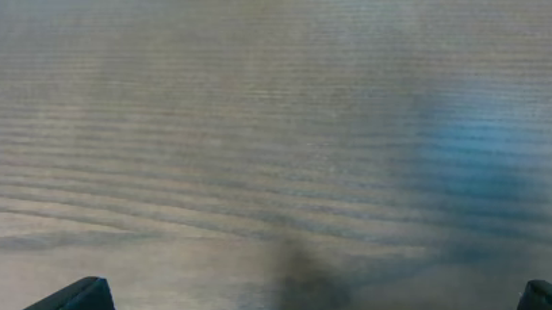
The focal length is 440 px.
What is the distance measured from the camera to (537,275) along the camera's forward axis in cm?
16.3

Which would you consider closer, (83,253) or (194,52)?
(83,253)

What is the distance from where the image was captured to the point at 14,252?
0.219 metres

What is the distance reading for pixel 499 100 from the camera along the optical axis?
0.663 feet

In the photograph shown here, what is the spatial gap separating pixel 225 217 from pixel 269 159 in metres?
0.035

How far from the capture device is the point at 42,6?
31.1 centimetres

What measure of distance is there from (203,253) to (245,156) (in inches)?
1.98

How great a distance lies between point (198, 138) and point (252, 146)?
3.0 cm

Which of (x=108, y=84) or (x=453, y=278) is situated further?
(x=108, y=84)

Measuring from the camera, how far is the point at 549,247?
0.167 meters

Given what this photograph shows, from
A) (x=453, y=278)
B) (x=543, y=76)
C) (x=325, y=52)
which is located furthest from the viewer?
(x=325, y=52)

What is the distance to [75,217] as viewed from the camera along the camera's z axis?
222 mm

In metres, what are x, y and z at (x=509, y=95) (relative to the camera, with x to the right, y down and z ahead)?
(0.113, -0.029, 0.203)

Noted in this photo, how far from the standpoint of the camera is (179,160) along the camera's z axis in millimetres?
225

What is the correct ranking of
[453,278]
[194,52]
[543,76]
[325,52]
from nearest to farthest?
[453,278], [543,76], [325,52], [194,52]

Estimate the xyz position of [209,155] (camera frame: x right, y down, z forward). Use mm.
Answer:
(-33, 0, 223)

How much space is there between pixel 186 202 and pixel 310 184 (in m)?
0.060

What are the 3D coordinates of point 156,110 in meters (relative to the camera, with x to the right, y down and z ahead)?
(-0.065, -0.024, 0.244)

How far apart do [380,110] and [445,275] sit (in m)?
0.084

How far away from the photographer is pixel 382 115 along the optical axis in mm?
212

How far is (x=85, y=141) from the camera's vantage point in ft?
0.799

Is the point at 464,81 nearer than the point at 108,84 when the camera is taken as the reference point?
Yes

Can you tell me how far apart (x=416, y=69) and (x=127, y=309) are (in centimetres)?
17.6
